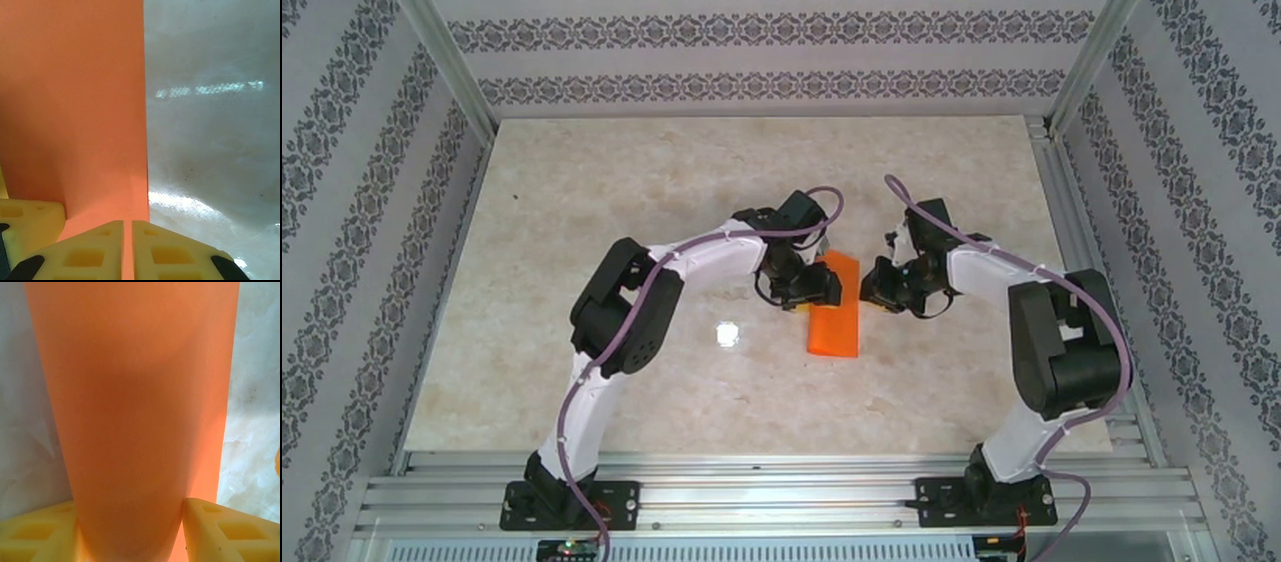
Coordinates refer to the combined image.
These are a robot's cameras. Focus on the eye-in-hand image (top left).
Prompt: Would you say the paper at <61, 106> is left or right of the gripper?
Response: left

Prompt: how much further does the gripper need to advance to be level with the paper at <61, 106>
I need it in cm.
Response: 3.8

